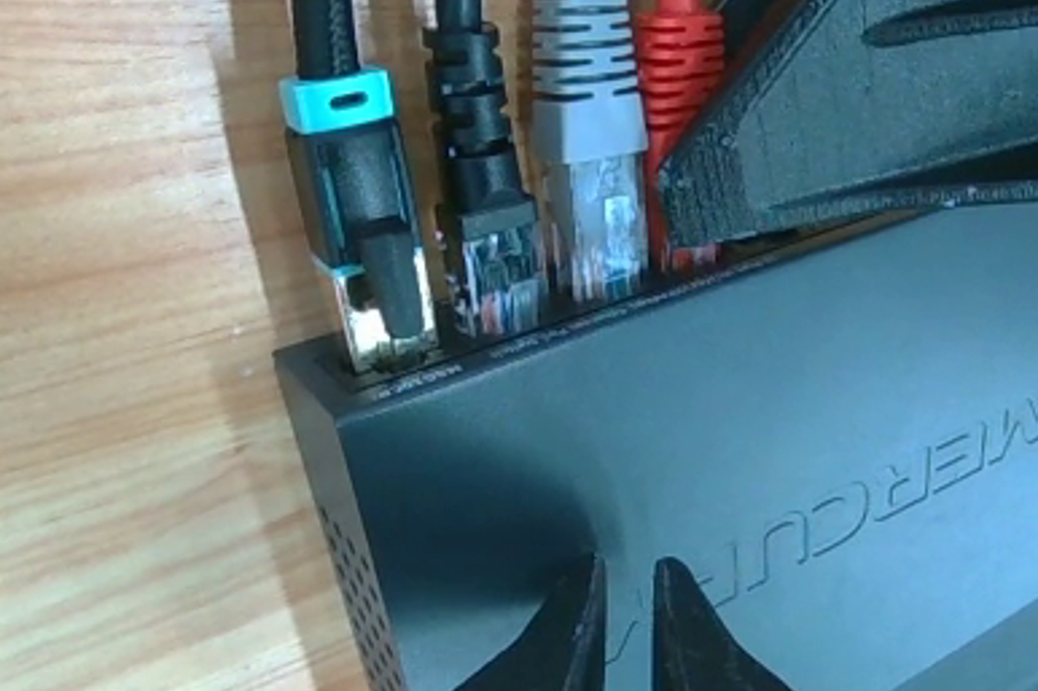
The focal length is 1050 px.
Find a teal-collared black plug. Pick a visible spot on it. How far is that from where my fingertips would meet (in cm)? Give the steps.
Where the fingertips would meet: at (626, 587), depth ≈ 14.9 cm
Teal-collared black plug: at (342, 133), depth ≈ 11.6 cm
Ahead = object depth − fingertip depth = 11.6 − 14.9 = -3.3 cm
Right of the fingertips ≈ -3.1 cm
Down from the fingertips ≈ -5.5 cm
Distance = √(ahead² + right² + down²) = √((-3.3)² + (-3.1)² + (-5.5)²) = 7.1 cm
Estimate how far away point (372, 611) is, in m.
0.141
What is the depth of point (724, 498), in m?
0.161
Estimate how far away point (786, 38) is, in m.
0.122
